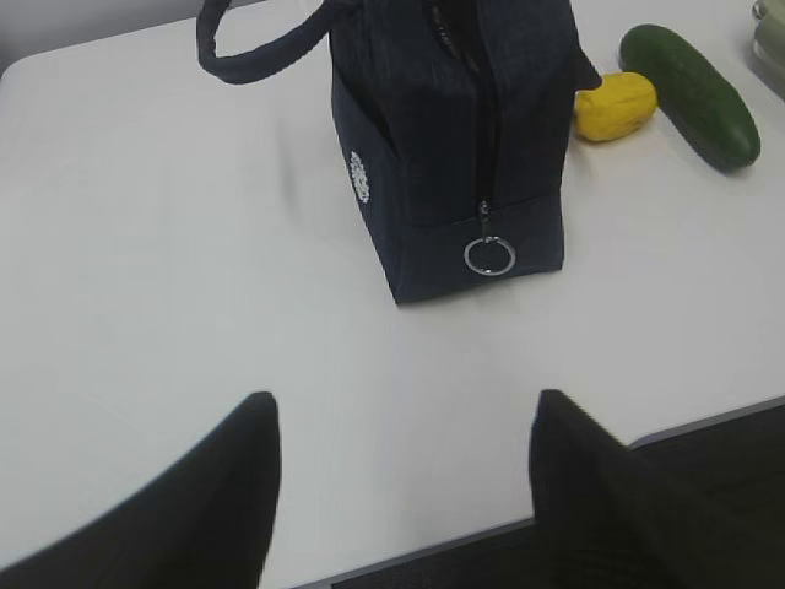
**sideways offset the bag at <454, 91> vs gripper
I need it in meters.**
0.027m right

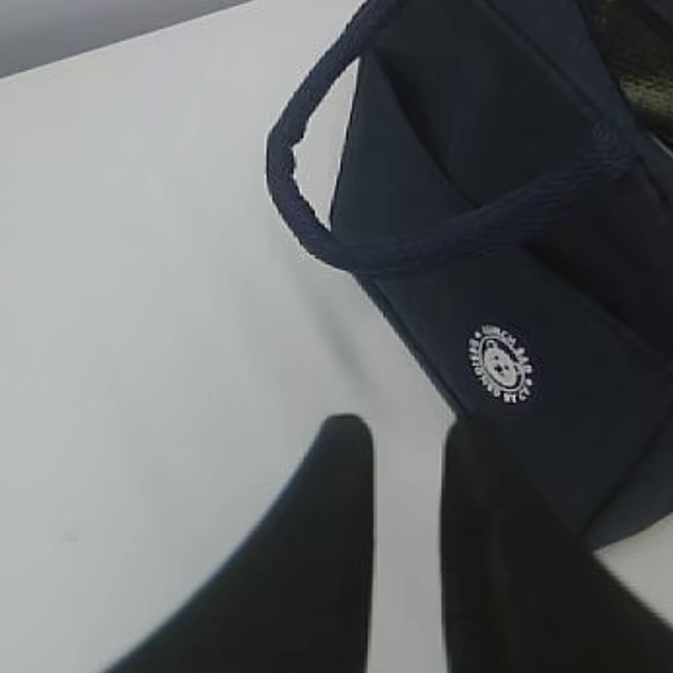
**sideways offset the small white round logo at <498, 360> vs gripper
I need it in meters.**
0.038m right

